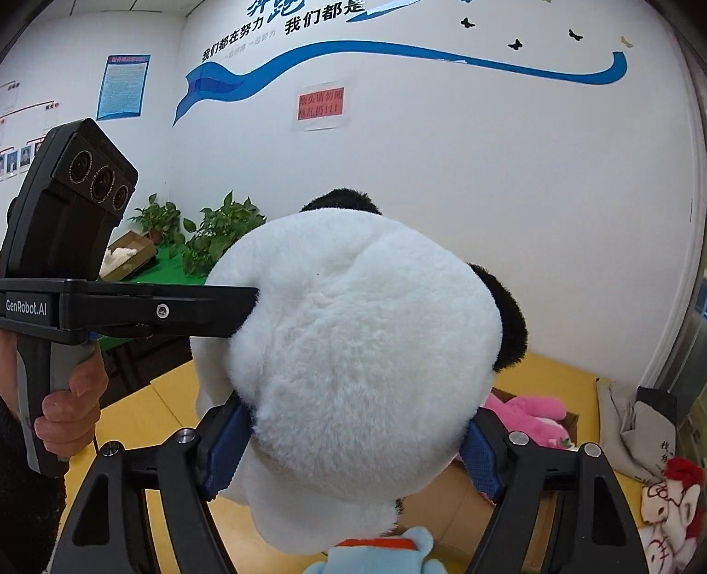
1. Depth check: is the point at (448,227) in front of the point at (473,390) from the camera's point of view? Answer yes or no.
no
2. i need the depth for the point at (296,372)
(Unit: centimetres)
approx. 8.7 cm
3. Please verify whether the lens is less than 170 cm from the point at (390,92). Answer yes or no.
yes
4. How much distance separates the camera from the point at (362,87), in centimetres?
approx. 84.2 cm
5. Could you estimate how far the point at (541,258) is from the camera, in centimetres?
approx. 71.8 cm
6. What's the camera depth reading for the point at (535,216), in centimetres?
approx. 69.5 cm
